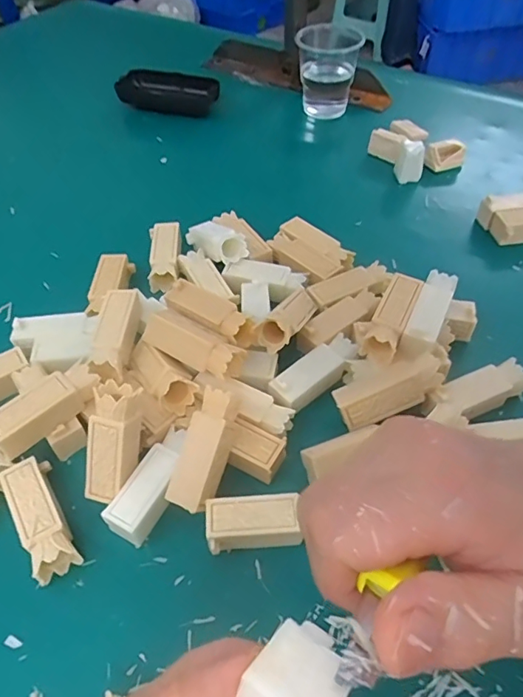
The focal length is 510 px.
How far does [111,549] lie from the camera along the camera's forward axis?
260 millimetres

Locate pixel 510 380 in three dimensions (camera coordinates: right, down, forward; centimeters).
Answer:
(14.7, 1.9, 30.0)

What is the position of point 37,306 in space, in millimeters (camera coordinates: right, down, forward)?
(-163, -31, 371)

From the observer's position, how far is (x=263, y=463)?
10.61 inches

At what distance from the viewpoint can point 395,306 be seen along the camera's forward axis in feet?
1.026

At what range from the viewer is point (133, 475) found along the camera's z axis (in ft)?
0.876

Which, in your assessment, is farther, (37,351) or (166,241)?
(166,241)

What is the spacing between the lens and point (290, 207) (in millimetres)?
483

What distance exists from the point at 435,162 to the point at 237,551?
38.7cm

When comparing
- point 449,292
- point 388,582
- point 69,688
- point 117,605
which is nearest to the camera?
point 388,582

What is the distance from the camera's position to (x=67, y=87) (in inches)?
23.04

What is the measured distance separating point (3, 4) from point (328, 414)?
2.494 m

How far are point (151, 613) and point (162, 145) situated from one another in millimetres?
448

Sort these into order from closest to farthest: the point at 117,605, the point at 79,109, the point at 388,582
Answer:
the point at 388,582, the point at 117,605, the point at 79,109

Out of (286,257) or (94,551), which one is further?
(286,257)

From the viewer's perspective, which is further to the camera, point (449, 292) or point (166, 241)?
point (166, 241)

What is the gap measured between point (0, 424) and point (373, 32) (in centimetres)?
225.4

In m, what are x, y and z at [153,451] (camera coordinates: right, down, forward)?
(-0.059, 0.056, 0.276)

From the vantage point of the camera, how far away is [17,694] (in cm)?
22.1

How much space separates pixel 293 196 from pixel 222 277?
0.163 meters

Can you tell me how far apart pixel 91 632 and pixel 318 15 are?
281.0 cm

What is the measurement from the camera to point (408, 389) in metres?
0.288

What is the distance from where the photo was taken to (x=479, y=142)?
558 mm
